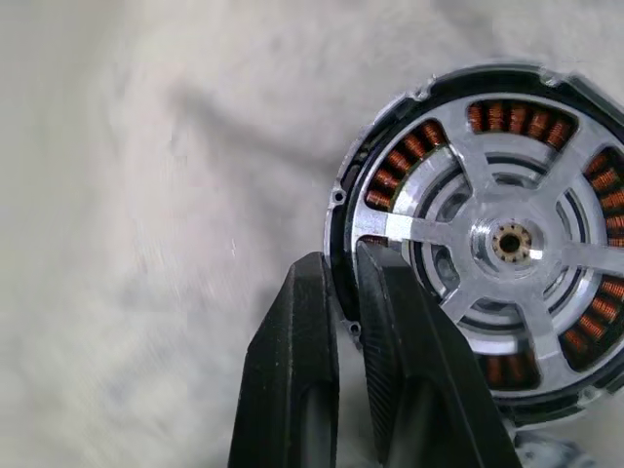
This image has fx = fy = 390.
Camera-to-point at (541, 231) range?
Approx. 0.101 metres.
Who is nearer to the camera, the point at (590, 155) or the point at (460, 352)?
The point at (460, 352).
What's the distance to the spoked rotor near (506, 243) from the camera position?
Approx. 0.103 metres.
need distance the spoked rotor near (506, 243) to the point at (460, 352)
Approx. 0.052 metres.
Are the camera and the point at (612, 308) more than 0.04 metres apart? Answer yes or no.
Yes.
